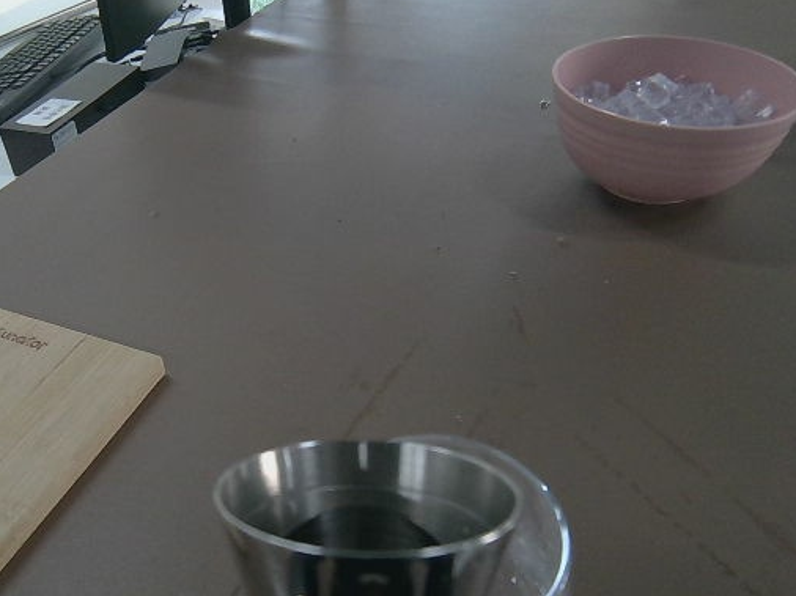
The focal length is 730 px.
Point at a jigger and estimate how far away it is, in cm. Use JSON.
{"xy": [356, 518], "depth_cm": 17.7}
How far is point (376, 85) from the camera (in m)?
0.868
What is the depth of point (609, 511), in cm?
41.1
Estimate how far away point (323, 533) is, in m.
0.174
